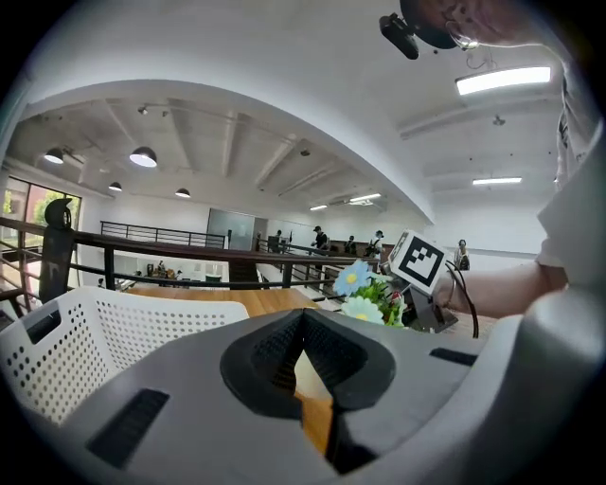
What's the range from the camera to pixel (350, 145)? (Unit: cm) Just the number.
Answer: 134.3
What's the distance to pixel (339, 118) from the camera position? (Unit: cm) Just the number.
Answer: 129.1
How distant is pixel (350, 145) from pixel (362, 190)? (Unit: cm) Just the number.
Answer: 403.6
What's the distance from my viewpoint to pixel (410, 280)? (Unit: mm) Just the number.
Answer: 159
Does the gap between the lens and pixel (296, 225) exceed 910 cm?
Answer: Nope.
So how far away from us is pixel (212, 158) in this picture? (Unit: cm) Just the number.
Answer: 414.1
